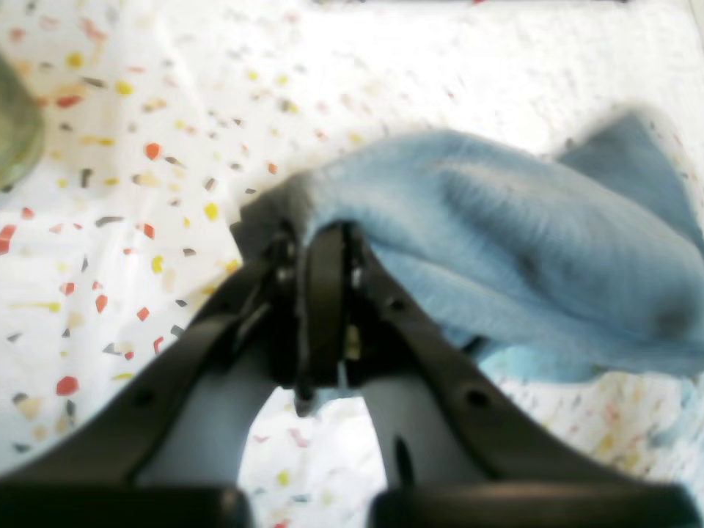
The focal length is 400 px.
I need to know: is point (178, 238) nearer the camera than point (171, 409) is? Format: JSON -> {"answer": false}
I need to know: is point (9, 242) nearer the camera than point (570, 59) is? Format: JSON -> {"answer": true}
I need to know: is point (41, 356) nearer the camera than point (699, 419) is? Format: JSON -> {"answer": true}
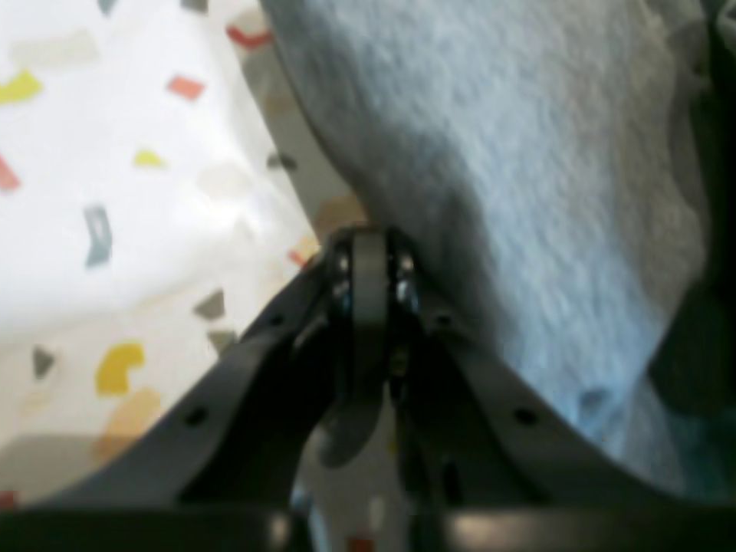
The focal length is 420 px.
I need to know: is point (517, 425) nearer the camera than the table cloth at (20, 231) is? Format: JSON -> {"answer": true}
